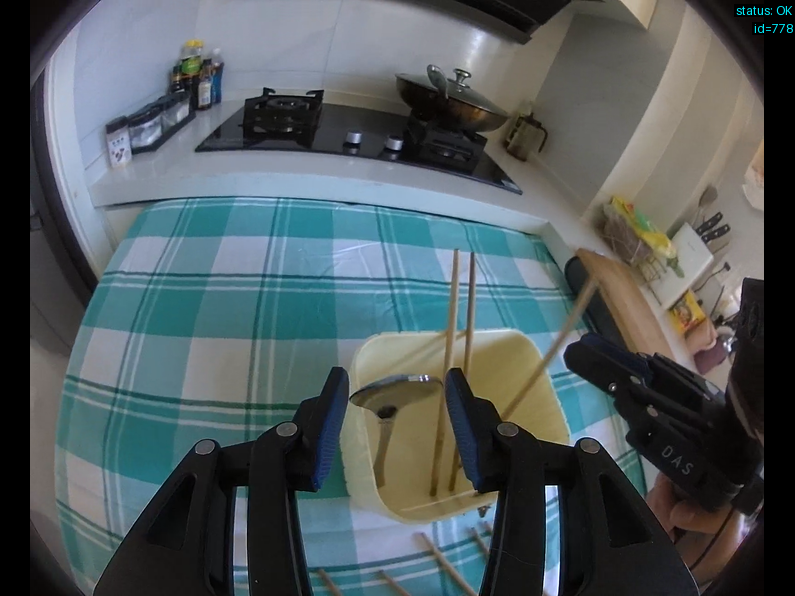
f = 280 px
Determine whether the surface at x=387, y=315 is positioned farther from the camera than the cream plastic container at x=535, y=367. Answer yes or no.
yes
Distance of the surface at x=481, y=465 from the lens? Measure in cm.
6.7 cm
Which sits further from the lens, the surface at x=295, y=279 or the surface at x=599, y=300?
the surface at x=599, y=300
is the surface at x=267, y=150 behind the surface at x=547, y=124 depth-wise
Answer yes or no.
no
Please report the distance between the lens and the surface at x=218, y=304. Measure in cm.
30.3 cm
